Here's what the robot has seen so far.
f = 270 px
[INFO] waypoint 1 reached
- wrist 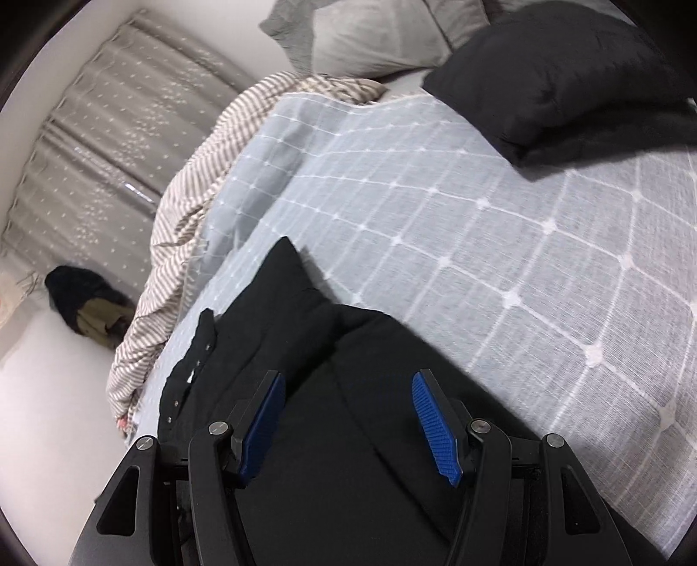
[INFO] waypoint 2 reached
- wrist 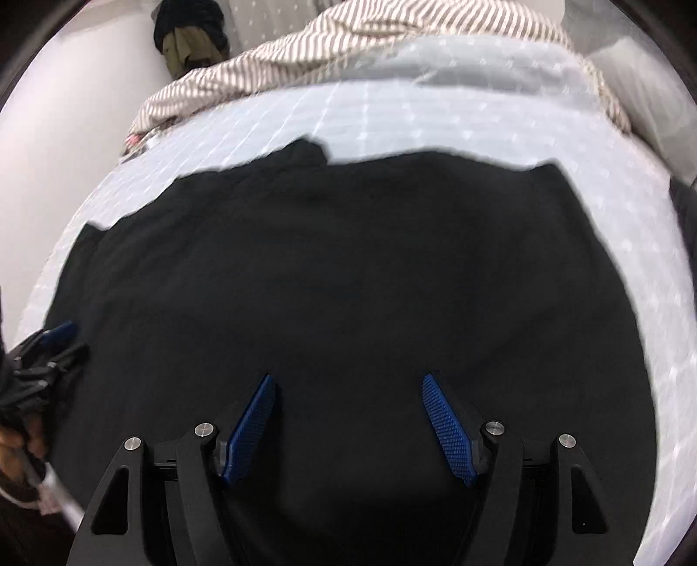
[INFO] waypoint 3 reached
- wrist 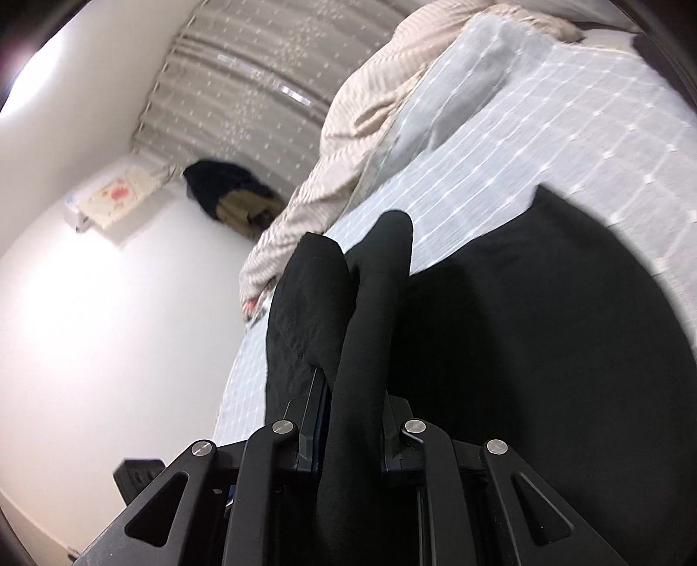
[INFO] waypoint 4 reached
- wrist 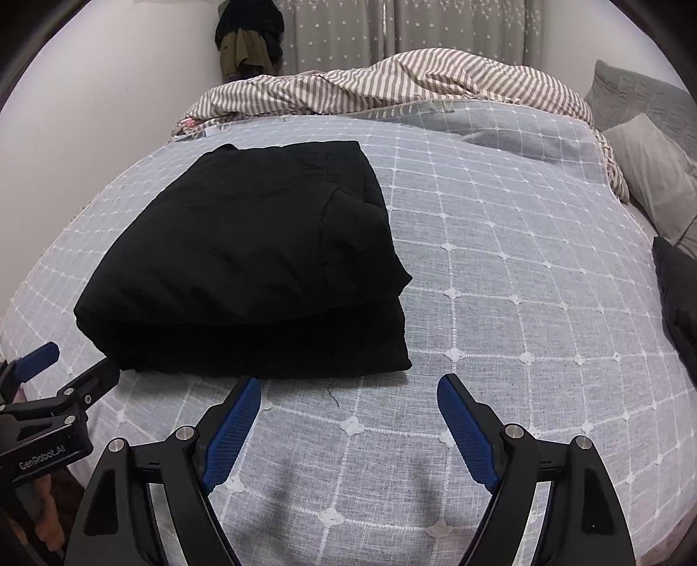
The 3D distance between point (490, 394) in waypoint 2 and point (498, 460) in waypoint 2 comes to 6 cm.
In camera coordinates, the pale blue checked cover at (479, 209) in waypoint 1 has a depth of 18 cm.
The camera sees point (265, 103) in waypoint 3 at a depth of 163 cm.
